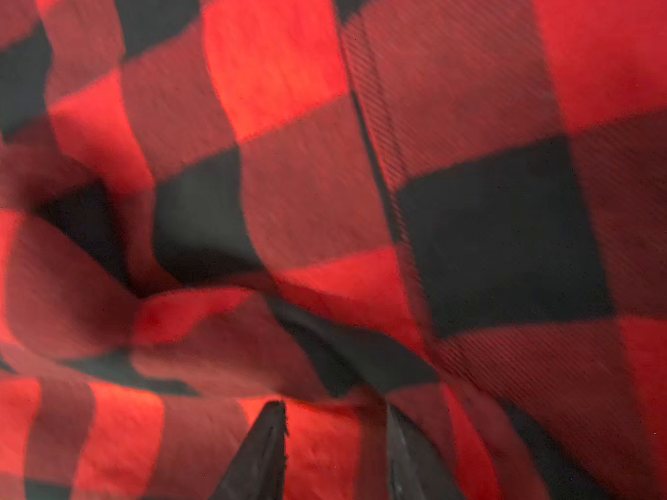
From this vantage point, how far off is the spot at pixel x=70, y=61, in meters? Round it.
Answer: Approximately 0.12 m.
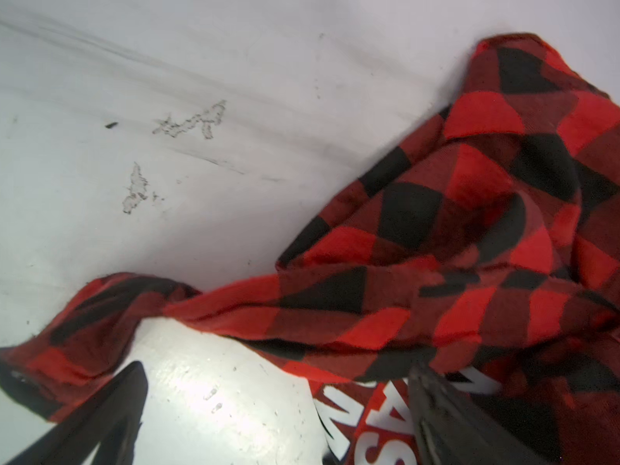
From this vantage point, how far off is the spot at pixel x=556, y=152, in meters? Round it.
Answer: Approximately 0.19 m.
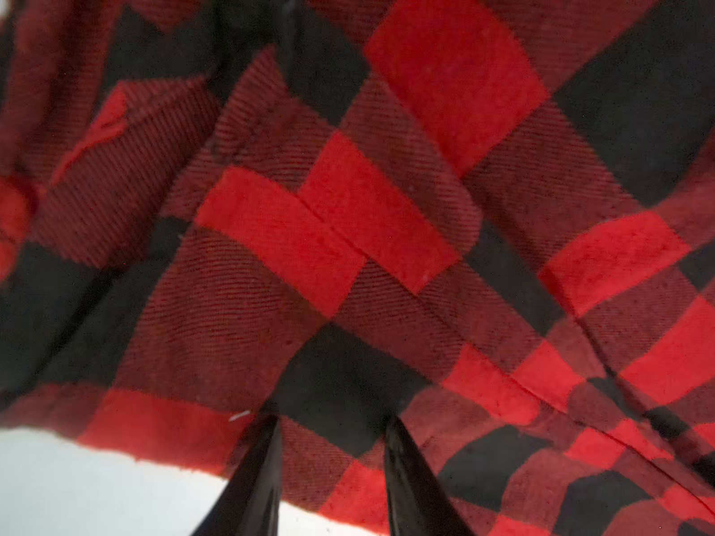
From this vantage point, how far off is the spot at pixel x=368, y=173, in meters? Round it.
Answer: Approximately 0.07 m.
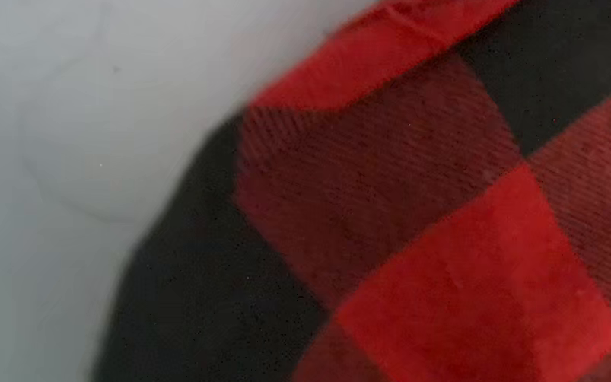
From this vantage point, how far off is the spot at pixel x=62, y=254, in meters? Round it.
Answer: Approximately 0.09 m.
